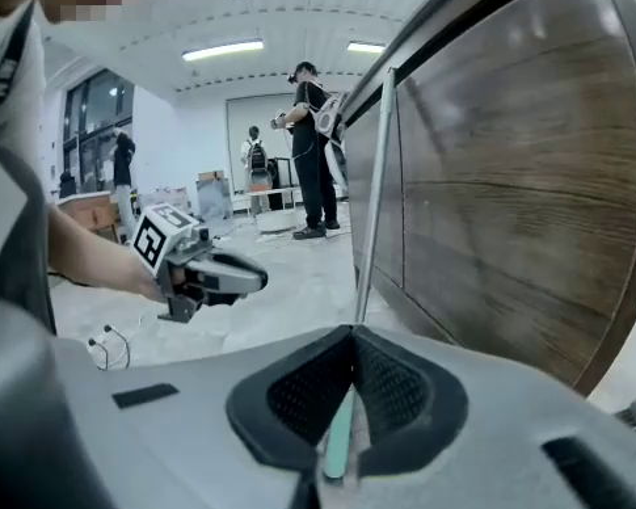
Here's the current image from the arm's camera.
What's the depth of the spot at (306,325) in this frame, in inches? 29.0
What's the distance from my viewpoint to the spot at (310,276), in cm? 111.3
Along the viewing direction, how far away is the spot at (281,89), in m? 3.589
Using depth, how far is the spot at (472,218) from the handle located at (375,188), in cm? 16.1
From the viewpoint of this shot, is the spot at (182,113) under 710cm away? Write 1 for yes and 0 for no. 1
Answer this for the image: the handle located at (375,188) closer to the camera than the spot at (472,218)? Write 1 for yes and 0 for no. 0
